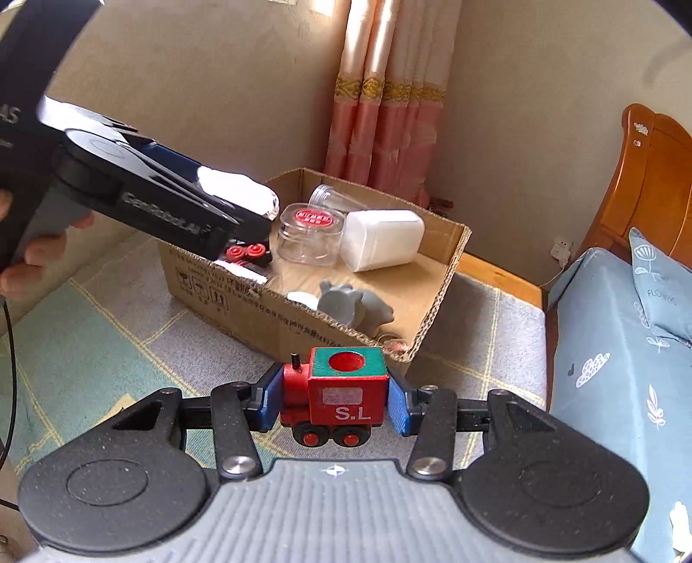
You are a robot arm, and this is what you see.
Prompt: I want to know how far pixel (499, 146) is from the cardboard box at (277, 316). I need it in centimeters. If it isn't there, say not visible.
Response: 125.9 cm.

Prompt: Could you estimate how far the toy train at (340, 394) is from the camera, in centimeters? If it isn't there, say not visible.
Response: 11.5 cm.

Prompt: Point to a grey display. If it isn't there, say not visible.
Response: not visible

